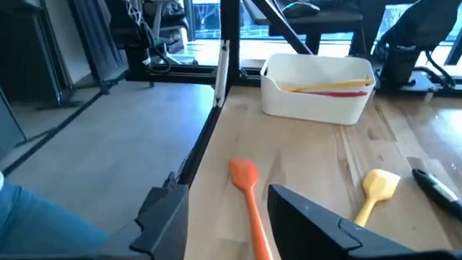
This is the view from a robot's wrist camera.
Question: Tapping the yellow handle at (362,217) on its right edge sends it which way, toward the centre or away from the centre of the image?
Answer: toward the centre

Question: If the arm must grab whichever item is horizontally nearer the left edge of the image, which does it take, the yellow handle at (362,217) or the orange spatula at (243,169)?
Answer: the orange spatula

